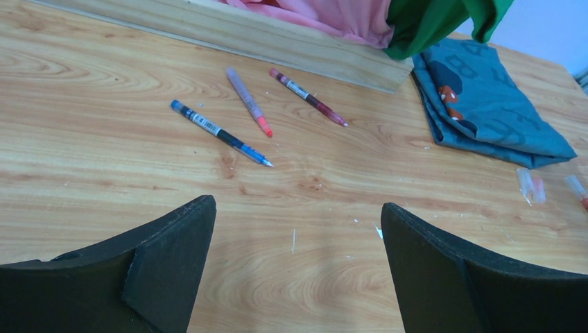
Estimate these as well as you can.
> Is the blue pen at [178, 107] less than 10 inches from the gripper's fingertips? Return a boolean.
True
> Lateral offset, tool tip to the dark red pen at [284, 80]?
Estimate: 0.9 inches left.
> Would moving the gripper 6 inches in its pointing direction leave it still before the dark red pen at [284, 80]? Return a boolean.
True
